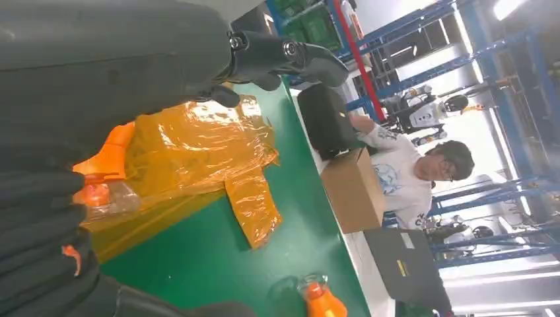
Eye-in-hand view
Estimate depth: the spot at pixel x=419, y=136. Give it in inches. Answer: 120.2 in
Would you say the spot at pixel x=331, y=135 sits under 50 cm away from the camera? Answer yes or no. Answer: no
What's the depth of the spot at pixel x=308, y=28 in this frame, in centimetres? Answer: 258.2 cm
